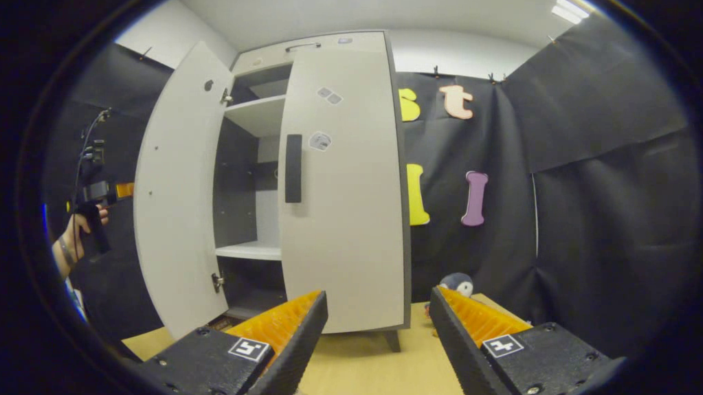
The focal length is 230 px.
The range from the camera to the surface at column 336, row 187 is 460 mm.
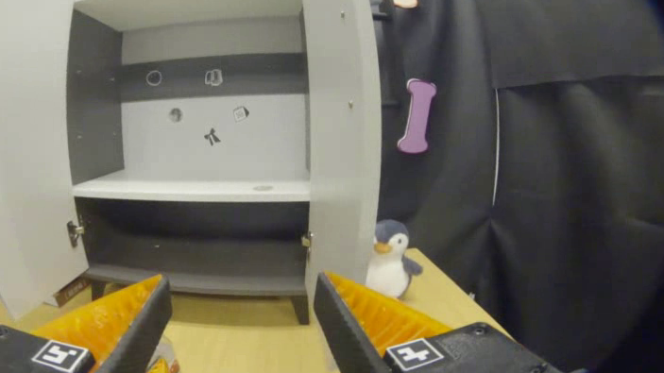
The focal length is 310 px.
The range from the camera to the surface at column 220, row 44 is 666 mm.
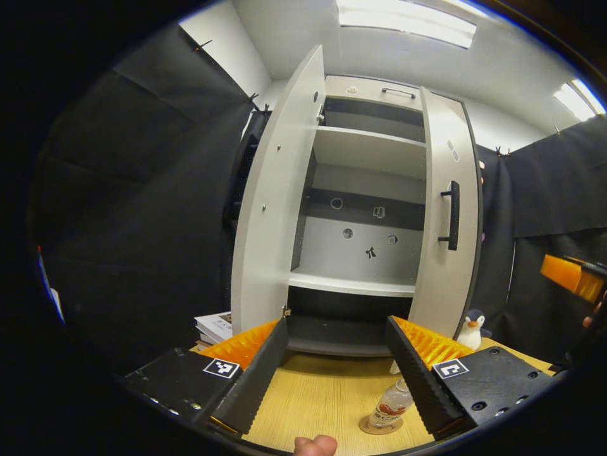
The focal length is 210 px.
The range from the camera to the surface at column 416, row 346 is 85 mm.
